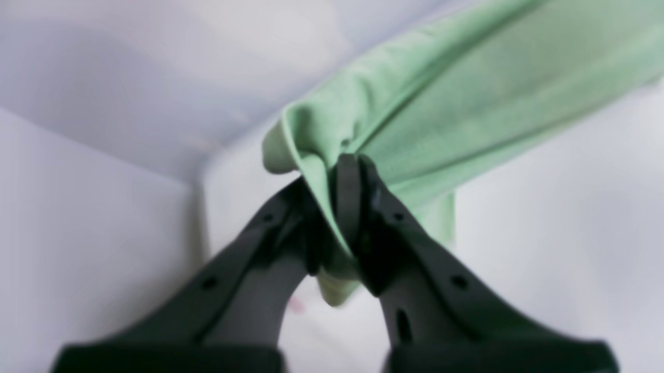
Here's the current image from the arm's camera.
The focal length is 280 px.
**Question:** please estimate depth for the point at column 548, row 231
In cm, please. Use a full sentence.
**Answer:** Measured from the camera, the point at column 548, row 231 is 31 cm away.

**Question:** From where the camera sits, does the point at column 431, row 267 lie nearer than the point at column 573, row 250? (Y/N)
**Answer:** Y

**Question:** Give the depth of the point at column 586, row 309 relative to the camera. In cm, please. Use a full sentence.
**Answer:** Measured from the camera, the point at column 586, row 309 is 28 cm away.

